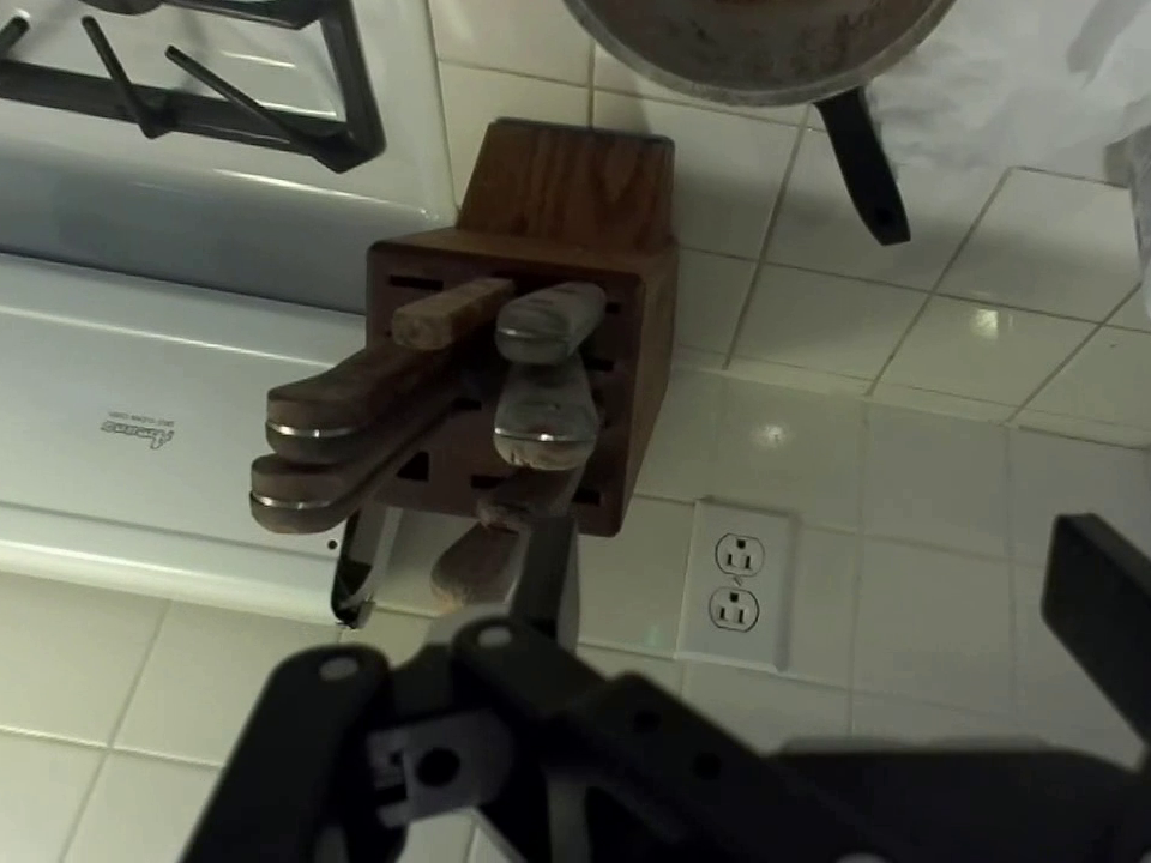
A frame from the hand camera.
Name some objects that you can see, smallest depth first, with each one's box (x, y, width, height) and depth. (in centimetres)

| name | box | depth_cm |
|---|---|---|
| wooden handled knife | [266, 342, 190, 98] | 25.2 |
| wooden handled knife | [391, 278, 125, 73] | 26.3 |
| metal frying pan | [565, 0, 388, 245] | 38.4 |
| wooden knife block | [368, 120, 309, 416] | 44.8 |
| white electrical outlet | [677, 501, 117, 170] | 59.3 |

